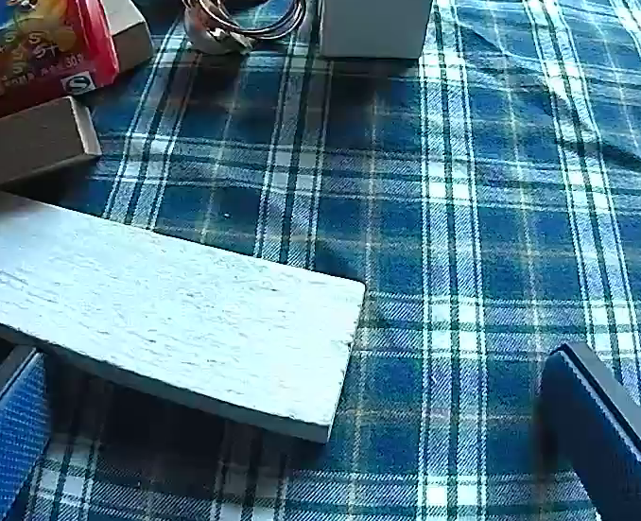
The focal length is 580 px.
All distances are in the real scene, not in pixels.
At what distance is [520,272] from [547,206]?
0.84 inches

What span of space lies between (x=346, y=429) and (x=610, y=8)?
0.17 metres

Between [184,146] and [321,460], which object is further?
[184,146]

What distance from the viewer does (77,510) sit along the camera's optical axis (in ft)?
0.34

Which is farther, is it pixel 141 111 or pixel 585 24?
pixel 585 24

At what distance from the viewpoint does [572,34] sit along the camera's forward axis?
0.552 ft

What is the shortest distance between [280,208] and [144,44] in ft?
0.22

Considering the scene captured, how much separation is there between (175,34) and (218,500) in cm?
13.2

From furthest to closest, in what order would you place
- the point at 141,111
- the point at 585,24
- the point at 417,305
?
the point at 585,24 > the point at 141,111 > the point at 417,305

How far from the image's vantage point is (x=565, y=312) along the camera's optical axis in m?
0.12

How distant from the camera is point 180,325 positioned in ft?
0.35

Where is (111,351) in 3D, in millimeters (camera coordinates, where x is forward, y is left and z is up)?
(104, 39, -18)

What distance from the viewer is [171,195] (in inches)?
5.45

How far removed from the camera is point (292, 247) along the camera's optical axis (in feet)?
0.43

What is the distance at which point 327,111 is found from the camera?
0.15m

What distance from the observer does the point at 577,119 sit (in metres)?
0.15

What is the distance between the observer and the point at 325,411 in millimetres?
100

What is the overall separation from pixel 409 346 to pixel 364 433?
0.02m

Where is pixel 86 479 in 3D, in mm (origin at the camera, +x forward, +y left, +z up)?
(105, 46, -45)

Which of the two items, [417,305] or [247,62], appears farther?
[247,62]

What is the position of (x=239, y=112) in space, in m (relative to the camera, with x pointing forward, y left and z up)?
(0.150, 0.022, 0.039)

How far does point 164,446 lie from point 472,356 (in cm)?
6.6

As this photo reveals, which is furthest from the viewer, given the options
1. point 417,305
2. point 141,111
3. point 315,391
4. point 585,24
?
point 585,24
